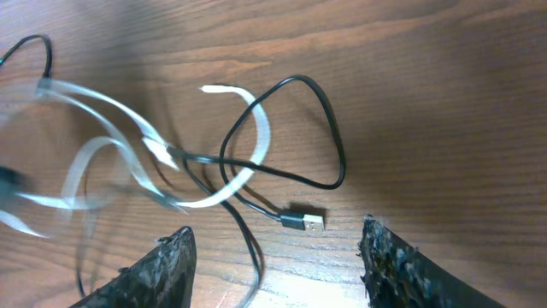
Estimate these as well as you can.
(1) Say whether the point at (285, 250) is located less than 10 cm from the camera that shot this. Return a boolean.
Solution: false
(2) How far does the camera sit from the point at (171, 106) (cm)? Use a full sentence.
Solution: The picture puts the point at (171, 106) at a depth of 26 cm.
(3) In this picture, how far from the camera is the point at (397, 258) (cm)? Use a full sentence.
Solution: The depth of the point at (397, 258) is 7 cm.
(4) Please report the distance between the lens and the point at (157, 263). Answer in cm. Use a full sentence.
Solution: The range from the camera to the point at (157, 263) is 7 cm.
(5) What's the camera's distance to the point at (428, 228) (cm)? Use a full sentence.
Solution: The picture puts the point at (428, 228) at a depth of 17 cm.
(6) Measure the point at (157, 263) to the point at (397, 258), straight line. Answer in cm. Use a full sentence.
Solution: From the point at (157, 263) to the point at (397, 258) it is 6 cm.
